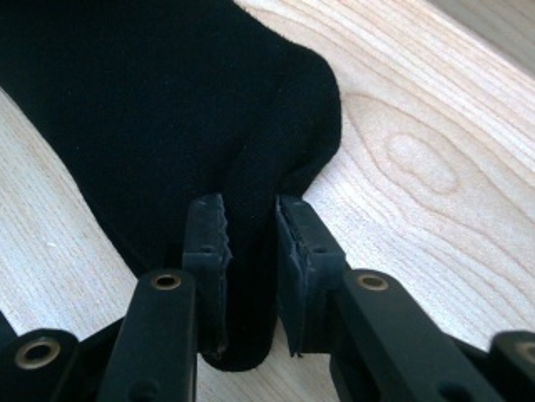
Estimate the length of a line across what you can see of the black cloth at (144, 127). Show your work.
Actual size: about 7.1 cm
Endpoints: (79, 185), (262, 26)
Size in the image = sqrt((262 - 79)^2 + (185 - 26)^2) = 242 px
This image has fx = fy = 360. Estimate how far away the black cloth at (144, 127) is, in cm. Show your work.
Distance = focal length * actual size / size in the image = 360 * 7.1 / 242 = 10.6 cm
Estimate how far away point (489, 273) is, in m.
0.104
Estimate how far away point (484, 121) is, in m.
0.112
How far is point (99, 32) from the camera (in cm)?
11.0
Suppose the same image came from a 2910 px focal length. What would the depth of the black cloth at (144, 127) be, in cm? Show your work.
Distance = focal length * actual size / size in the image = 2910 * 7.1 / 242 = 85.4 cm
